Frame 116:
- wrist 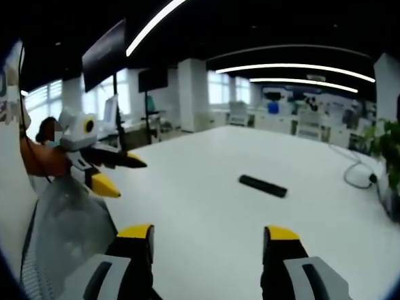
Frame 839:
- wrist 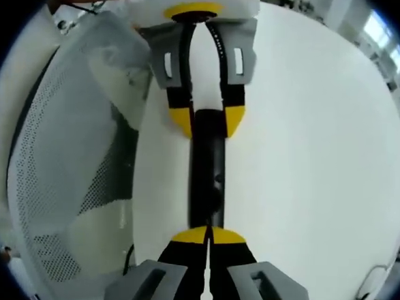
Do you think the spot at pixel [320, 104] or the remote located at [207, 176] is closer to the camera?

the remote located at [207, 176]

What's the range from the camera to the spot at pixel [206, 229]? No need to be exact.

0.10 m

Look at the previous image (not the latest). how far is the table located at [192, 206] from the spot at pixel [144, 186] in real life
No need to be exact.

0.18 m

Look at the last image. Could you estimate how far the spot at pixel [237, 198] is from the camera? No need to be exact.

0.16 m

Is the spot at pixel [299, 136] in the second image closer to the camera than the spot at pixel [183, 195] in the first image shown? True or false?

true

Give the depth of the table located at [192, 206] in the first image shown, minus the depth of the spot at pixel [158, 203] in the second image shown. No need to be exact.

0.17 m

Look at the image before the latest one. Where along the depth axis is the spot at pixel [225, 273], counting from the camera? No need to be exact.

0.16 m

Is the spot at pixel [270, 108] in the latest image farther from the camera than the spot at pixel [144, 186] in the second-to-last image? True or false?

false

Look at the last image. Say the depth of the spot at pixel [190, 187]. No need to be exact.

0.16 m

